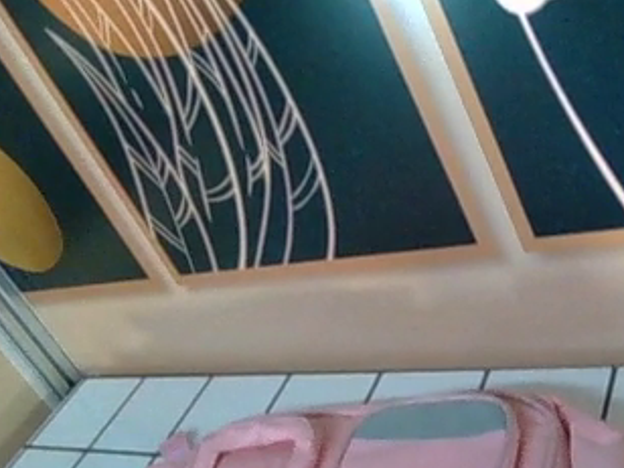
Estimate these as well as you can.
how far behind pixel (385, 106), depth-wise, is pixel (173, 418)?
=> Looks like 24.7 centimeters.
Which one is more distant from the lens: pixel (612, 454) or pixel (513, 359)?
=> Pixel (513, 359) lies farther out.
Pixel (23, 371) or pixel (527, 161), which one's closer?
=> Should be pixel (527, 161).
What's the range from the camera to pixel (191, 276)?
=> It's 74.2 centimeters away.
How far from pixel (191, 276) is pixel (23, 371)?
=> Estimated: 31.9 centimeters.
